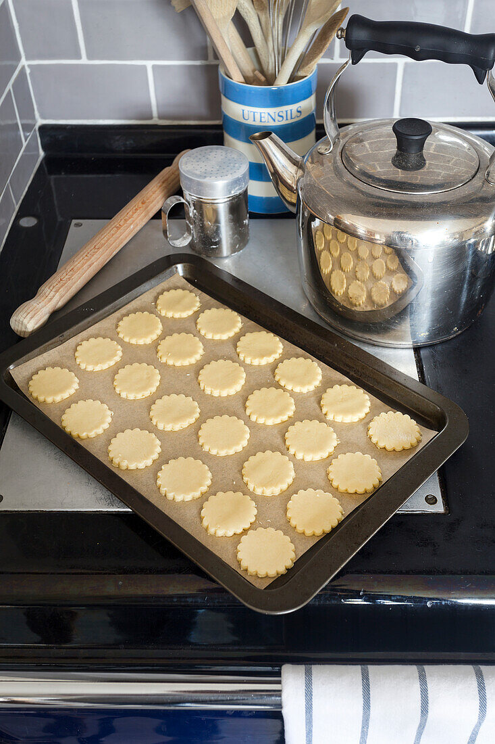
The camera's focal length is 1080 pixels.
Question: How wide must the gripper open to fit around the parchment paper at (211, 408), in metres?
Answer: I'd say 0.22 metres.

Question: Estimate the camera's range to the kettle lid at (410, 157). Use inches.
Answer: It's about 46 inches away.

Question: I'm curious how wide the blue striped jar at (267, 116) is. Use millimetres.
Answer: Probably around 113 millimetres.

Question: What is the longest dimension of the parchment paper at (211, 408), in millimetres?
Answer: Probably 389 millimetres.

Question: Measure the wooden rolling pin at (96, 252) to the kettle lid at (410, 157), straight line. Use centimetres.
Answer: roughly 40 centimetres

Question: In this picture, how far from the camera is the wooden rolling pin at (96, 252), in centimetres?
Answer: Approximately 132 centimetres.

